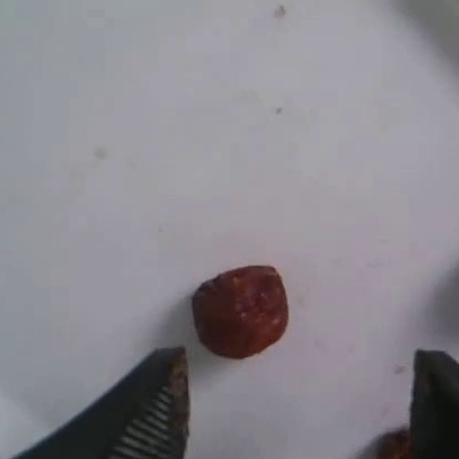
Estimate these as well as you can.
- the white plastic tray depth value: 15cm
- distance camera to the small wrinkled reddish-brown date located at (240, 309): 14cm
